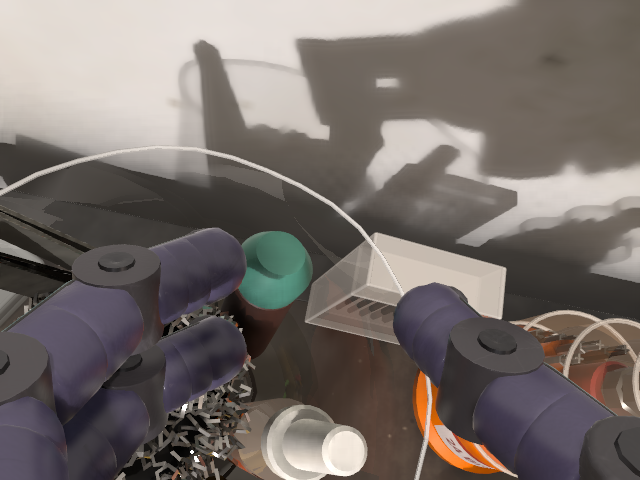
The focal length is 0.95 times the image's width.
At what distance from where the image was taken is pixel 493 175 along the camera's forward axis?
7.57 inches

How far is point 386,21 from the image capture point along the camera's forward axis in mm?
130

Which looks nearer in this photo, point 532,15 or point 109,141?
point 532,15

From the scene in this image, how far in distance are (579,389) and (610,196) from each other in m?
0.14

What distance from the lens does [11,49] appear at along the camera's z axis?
160 mm

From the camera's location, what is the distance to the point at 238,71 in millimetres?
156

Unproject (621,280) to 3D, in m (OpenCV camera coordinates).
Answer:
(0.135, 0.018, 0.275)

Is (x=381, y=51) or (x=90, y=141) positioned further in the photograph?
(x=90, y=141)

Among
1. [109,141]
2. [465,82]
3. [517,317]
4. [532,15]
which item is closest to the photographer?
[532,15]

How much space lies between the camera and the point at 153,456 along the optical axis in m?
0.11

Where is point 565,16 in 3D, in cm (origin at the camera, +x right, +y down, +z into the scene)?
(4.9, -4.4, 12.1)

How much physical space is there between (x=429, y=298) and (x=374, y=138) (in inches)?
3.86

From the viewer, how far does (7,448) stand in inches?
1.91

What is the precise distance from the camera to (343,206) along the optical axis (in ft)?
0.77

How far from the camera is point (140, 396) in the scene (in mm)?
81

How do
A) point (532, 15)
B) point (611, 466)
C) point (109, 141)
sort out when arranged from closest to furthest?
point (611, 466) → point (532, 15) → point (109, 141)

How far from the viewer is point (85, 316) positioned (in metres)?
0.07

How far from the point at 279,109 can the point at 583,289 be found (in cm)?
19.6

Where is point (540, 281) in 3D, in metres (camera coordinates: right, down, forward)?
(0.105, 0.020, 0.293)

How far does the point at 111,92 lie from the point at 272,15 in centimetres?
6.5

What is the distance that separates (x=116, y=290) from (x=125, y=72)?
0.353 feet

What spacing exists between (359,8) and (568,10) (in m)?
0.04

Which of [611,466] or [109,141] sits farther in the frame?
[109,141]
